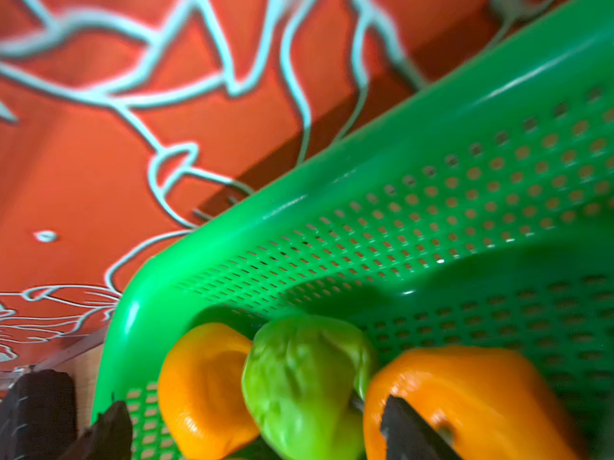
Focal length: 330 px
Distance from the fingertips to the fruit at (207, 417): 4.0 inches.
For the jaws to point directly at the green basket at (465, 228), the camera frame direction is up.
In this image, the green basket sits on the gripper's right.
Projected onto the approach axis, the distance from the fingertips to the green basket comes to 2.8 inches.
